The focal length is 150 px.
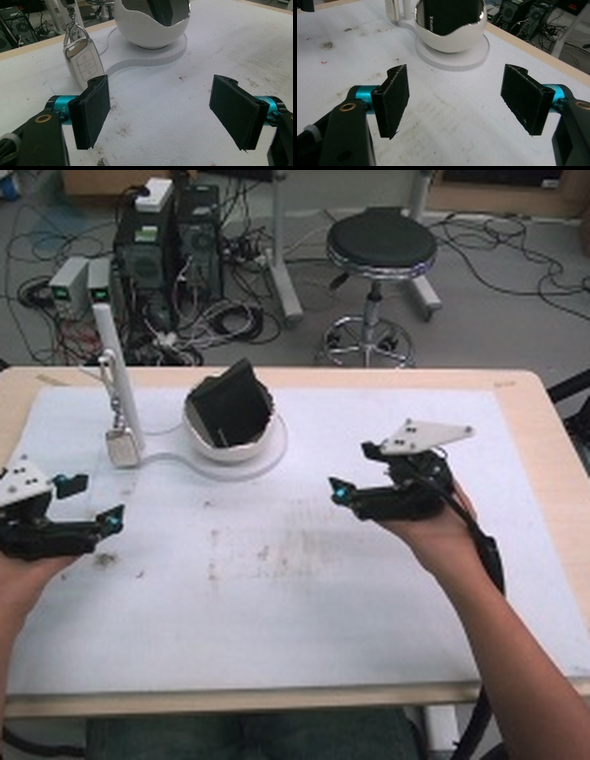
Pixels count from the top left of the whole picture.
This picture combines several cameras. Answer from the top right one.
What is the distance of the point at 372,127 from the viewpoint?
212 millimetres

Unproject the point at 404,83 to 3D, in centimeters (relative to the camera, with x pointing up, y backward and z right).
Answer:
(0.0, -10.8, -2.8)

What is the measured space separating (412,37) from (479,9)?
172 mm

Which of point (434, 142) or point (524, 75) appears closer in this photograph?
point (524, 75)

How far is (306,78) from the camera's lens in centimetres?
25.7

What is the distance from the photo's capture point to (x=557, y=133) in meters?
0.074

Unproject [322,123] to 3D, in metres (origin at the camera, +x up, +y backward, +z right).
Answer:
(-0.018, -0.066, -0.054)

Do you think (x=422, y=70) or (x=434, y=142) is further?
(x=422, y=70)

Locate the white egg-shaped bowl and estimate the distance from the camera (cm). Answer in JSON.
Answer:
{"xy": [452, 38], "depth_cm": 24.9}

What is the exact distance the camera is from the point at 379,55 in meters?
0.308

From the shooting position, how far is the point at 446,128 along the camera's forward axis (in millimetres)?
219

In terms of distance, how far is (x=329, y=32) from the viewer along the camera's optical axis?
0.347 m

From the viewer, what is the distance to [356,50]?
314mm

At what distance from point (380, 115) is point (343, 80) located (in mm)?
234

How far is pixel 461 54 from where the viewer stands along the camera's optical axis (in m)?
0.307

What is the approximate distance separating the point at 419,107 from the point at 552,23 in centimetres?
216.3

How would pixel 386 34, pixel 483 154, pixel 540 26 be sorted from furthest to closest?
pixel 540 26, pixel 386 34, pixel 483 154

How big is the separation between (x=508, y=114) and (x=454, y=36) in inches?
6.07
